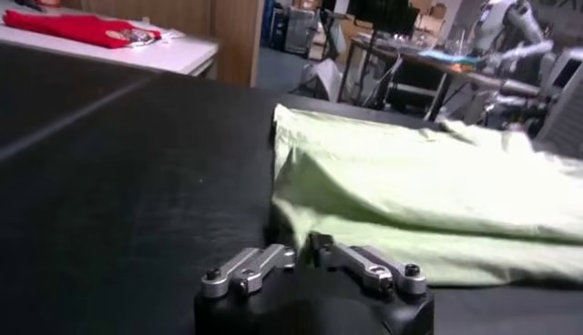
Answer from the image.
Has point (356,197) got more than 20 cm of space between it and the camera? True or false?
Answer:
true
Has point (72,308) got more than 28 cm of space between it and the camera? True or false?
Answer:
false
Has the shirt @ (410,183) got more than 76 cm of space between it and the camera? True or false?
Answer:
false
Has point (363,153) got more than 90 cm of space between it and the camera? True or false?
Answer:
false
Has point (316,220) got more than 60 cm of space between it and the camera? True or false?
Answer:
false
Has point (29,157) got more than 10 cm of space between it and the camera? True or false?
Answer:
true
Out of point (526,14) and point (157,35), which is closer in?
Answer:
point (157,35)
